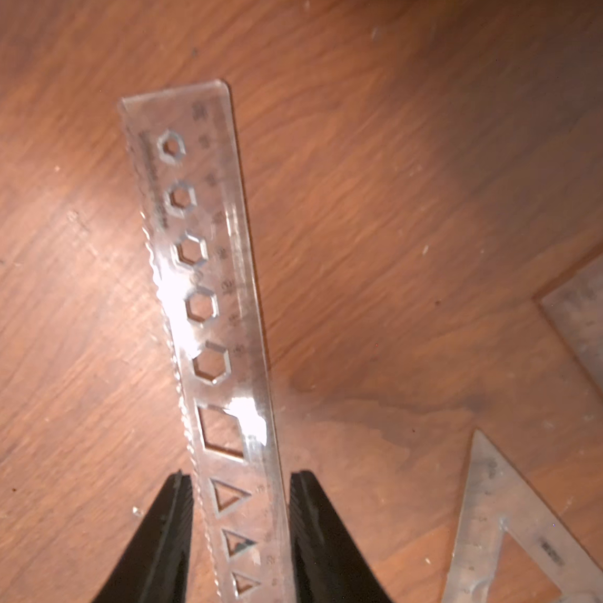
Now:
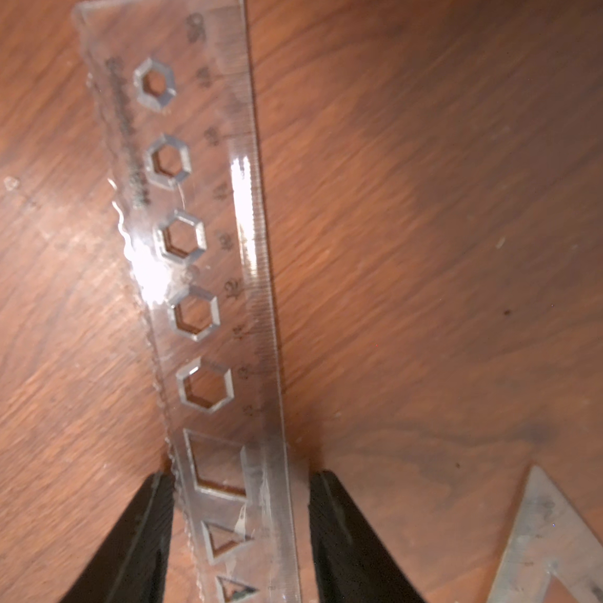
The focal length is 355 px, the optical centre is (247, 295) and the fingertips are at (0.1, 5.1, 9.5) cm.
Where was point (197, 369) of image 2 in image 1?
[202, 350]
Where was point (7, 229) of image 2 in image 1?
[68, 248]
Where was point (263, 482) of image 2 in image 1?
[256, 446]
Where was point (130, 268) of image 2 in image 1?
[153, 274]
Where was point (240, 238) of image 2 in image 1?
[232, 250]
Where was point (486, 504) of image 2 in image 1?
[441, 465]
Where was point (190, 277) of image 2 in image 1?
[197, 280]
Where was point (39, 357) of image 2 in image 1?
[86, 342]
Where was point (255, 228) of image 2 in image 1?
[243, 243]
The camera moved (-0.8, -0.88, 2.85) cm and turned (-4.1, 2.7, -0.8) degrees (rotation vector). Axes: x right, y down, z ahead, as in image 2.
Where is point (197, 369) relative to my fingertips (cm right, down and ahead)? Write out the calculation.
Same point in image 1: (202, 350)
Lens distortion: small
With the camera's turn undone = (202, 350) rotated by (4.1, -2.7, 0.8) degrees = (185, 324)
Parallax in y = 324 − 369 = -45 px
Pixels from centre = 324 − 295 = 29 px
Depth = (focal length × move down − pixels from centre × move ahead) / parallax = (355 × (-0.88) − 29 × 2.85) / (-45) = (-312.4 − 82.65) / (-45) = -395.05 / (-45) = 8.8 cm
Right of the camera = (x − centre x) × depth / focal length = (197 − 247) × 8.8 / 355 = -1.2 cm
Down from the camera = (y − centre y) × depth / focal length = (369 − 295) × 8.8 / 355 = 1.8 cm
Offset = (right, down, depth) − fingertips = (-1.2, 1.8, 8.8) − (0.1, 5.1, 9.5) = (-1.3, -3.3, -0.7) cm
If I closed now, would that point be between the fingertips? no
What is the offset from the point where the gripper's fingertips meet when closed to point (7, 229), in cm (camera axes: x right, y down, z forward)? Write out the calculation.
Same point in image 1: (68, 248)
Lens distortion: small
With the camera's turn undone = (68, 248) rotated by (4.1, -2.7, 0.8) degrees = (45, 218)
Parallax in x = 45 − 7 = 38 px
Pixels from centre = 45 − 247 = -202 px
Depth = (focal length × move right − pixels from centre × move ahead) / parallax = (355 × (-0.8) − (-202) × 2.85) / 38 = (-284 − (-575.7)) / 38 = 291.7 / 38 = 7.7 cm
Right of the camera = (x − centre x) × depth / focal length = (7 − 247) × 7.7 / 355 = -5.2 cm
Down from the camera = (y − centre y) × depth / focal length = (229 − 295) × 7.7 / 355 = -1.4 cm
Offset = (right, down, depth) − fingertips = (-5.2, -1.4, 7.7) − (0.1, 5.1, 9.5) = (-5.3, -6.5, -1.8) cm
If I closed now, would that point be between the fingertips? no
